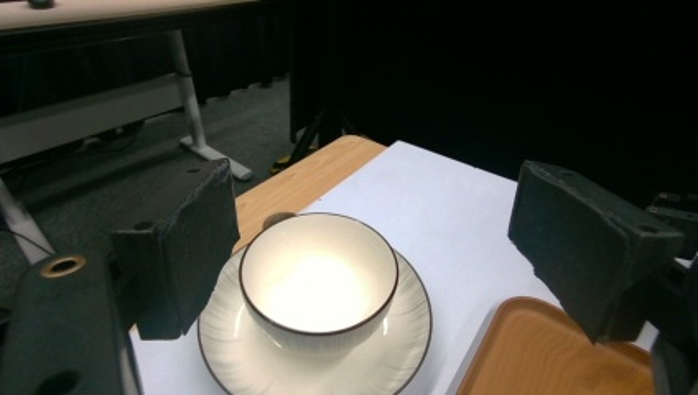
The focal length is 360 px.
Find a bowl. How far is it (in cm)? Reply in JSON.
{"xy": [311, 259], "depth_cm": 29.4}
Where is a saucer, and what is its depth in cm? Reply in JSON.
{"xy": [255, 367], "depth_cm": 25.6}
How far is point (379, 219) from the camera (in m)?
0.42
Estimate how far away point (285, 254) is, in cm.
28.8
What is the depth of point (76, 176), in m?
1.59
